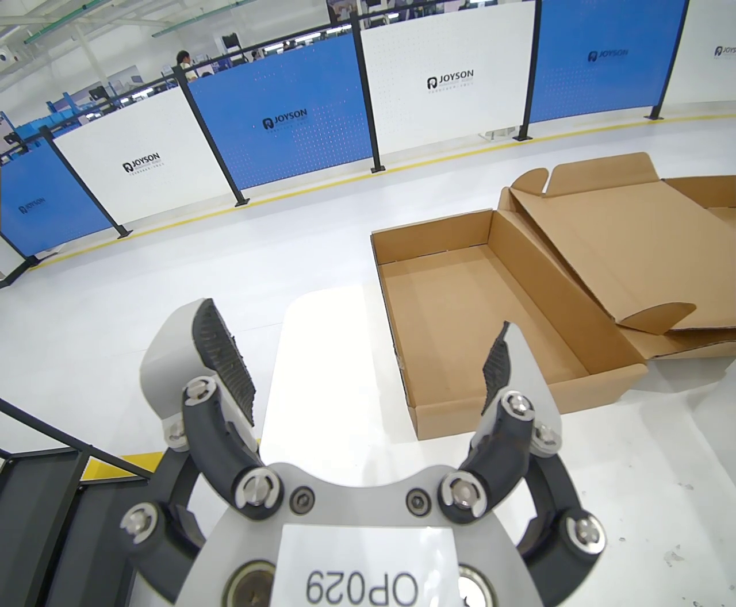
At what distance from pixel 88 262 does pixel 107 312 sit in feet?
3.67

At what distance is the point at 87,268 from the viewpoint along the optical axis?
2.37m

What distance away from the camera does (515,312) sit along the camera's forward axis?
37.7 cm

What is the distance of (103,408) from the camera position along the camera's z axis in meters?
1.26

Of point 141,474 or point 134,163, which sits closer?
point 141,474

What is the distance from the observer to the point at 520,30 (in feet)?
6.66

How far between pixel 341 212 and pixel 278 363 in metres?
2.04

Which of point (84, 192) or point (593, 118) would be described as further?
point (593, 118)

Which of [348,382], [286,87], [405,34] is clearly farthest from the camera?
[286,87]

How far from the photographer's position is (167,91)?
2156mm

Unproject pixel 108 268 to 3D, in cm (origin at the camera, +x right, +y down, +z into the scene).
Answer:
(-215.8, -35.2, 229.3)

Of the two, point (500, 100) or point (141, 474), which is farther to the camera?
point (500, 100)

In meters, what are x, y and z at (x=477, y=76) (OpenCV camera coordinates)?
(1.042, -2.006, 2.263)

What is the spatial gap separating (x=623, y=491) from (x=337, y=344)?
33.2 centimetres

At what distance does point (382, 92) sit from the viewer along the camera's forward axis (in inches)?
92.92

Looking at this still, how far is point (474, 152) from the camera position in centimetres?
259.9

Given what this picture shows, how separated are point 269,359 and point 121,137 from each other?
256.9 centimetres

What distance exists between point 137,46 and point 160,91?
4.128ft

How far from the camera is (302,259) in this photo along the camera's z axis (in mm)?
1867

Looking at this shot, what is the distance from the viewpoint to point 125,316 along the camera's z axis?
1752 mm

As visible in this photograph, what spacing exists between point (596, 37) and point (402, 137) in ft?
6.01

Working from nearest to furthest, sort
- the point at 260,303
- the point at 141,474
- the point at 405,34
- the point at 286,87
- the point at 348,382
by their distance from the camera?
1. the point at 348,382
2. the point at 141,474
3. the point at 260,303
4. the point at 405,34
5. the point at 286,87

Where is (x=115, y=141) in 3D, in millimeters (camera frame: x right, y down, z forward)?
(-2125, -1469, 2264)
